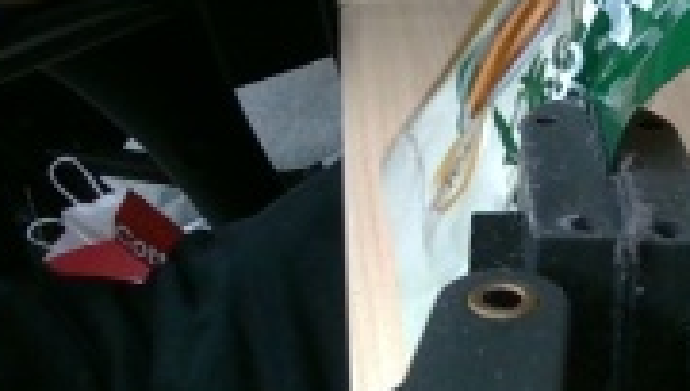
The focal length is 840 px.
Q: Estimate the distance that separates the point at (55, 377) and the point at (504, 389).
(A) 21cm (B) 37cm (C) 64cm
A: B
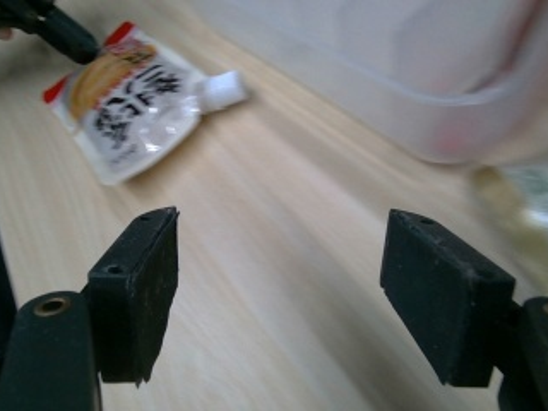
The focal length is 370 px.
Q: Estimate the distance that separates the point at (172, 146) and the point at (372, 124).
(A) 11cm (B) 21cm
A: A
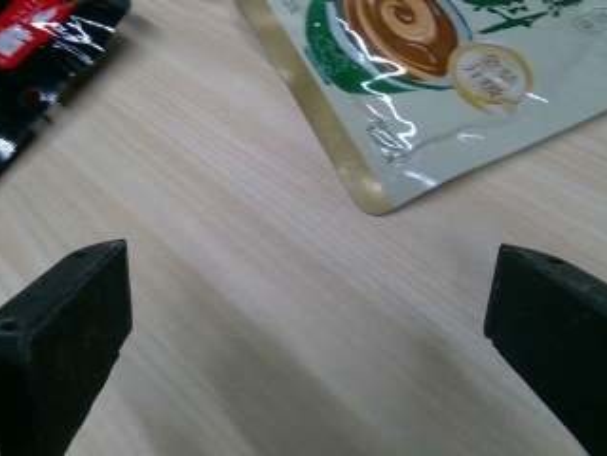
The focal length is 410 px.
Q: Estimate the distance that separates the point at (509, 42) and the point at (581, 306).
(A) 5cm (B) 12cm (C) 8cm (D) 18cm
A: B
